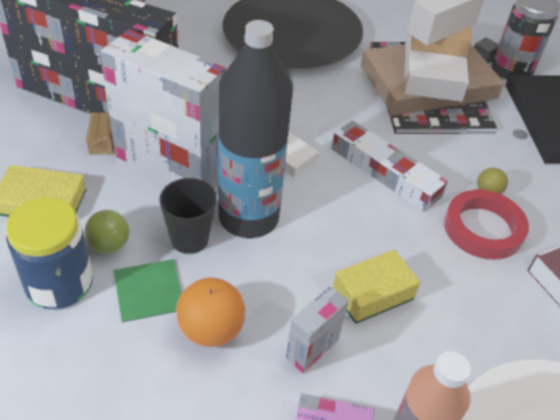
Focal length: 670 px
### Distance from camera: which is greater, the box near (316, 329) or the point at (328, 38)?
the point at (328, 38)

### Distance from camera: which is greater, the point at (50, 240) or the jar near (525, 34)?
the jar near (525, 34)

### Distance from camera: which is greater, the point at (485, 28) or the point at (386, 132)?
the point at (485, 28)

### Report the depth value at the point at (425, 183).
979 millimetres

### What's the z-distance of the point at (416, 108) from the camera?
1117 millimetres

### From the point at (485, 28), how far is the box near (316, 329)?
829 millimetres

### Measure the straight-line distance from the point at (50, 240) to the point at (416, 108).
639 millimetres

